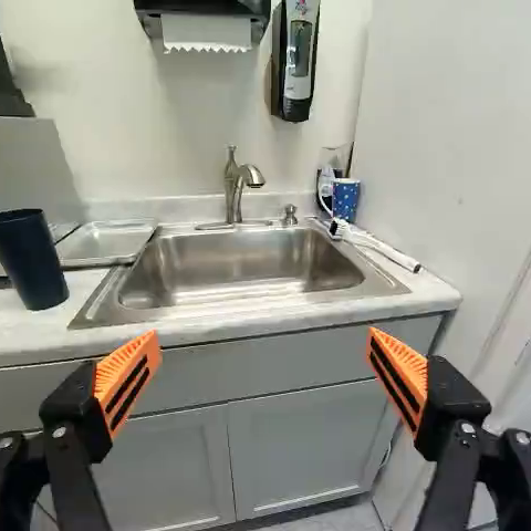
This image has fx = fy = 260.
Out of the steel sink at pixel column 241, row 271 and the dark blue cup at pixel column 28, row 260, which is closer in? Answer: dark blue cup
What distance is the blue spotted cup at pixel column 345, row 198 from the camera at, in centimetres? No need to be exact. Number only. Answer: 78
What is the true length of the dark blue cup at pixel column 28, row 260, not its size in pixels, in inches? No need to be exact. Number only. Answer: 7
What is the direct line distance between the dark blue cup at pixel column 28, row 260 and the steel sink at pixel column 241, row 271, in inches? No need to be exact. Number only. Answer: 21
